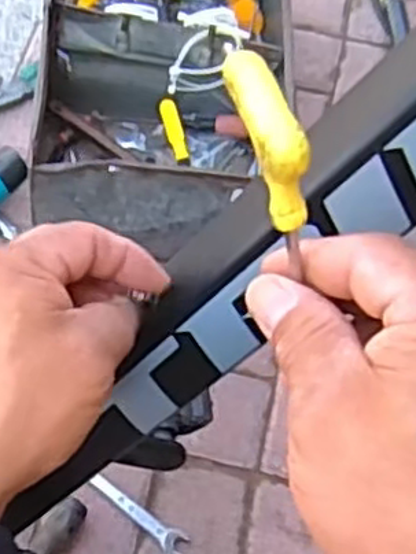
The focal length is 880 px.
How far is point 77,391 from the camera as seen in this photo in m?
0.334

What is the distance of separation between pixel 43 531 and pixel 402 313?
64.0cm

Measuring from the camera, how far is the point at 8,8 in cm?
113.0

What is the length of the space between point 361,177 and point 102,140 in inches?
27.36

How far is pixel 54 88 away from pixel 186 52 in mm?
160

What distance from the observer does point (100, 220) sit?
0.859m

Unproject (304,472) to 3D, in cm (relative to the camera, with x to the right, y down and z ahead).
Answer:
(2.8, 5.8, 26.2)

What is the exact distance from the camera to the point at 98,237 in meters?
0.377

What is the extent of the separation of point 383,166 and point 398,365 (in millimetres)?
110

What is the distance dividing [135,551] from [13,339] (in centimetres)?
56.6

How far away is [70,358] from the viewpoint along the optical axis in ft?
1.097

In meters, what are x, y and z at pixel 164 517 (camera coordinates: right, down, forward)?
(-0.044, 0.236, 0.860)

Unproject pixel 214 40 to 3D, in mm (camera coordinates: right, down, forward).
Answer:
(7, -254, 939)

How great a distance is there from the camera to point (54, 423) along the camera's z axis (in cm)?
33.0

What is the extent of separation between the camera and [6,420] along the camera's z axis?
318mm

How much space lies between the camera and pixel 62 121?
999mm

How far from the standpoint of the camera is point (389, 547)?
243 millimetres

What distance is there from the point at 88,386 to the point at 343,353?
0.111 meters
